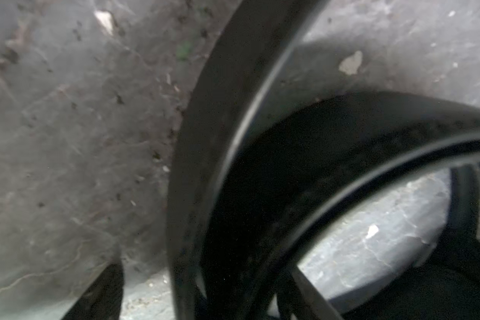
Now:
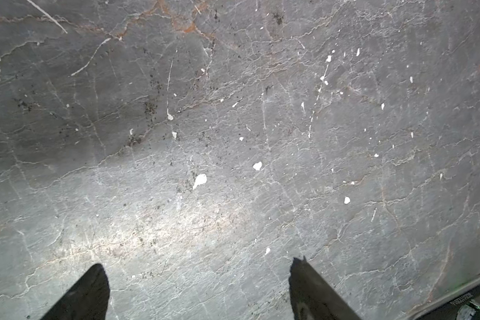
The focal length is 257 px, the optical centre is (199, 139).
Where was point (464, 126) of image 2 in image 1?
out of view
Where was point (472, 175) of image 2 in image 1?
out of view
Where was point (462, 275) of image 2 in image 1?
out of view
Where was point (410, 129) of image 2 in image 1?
out of view
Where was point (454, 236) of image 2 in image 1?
out of view
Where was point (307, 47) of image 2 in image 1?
out of view
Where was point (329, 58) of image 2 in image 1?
out of view
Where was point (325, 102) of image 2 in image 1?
out of view
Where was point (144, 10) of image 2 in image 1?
out of view
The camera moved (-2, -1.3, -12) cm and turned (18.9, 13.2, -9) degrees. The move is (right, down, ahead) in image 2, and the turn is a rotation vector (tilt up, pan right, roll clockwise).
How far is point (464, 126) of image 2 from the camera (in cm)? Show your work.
In image 1: out of view, so can't triangulate
Estimated depth ≈ 31.9 cm
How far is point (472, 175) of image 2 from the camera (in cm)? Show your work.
In image 1: out of view, so can't triangulate
Estimated depth ≈ 33.3 cm
